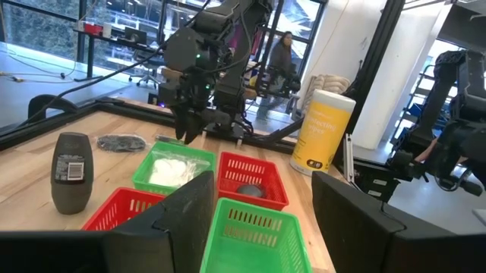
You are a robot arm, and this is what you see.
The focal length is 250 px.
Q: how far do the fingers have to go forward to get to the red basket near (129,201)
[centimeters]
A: 16.5 cm from the fingertips.
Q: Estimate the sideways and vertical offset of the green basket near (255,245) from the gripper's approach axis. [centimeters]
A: It's 0.5 cm to the right and 20.7 cm down in the gripper's frame.
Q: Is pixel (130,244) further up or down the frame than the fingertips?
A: Pixel (130,244) is further down in the frame.
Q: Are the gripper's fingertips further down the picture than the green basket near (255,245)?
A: No.
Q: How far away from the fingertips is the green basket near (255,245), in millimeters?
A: It measures 275 mm.
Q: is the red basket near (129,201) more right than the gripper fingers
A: No.
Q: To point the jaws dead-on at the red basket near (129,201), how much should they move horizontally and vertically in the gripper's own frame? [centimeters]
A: To line the gripper up with the red basket near (129,201) in its own frame, it should move 15.5 cm to the left and 12.3 cm down.
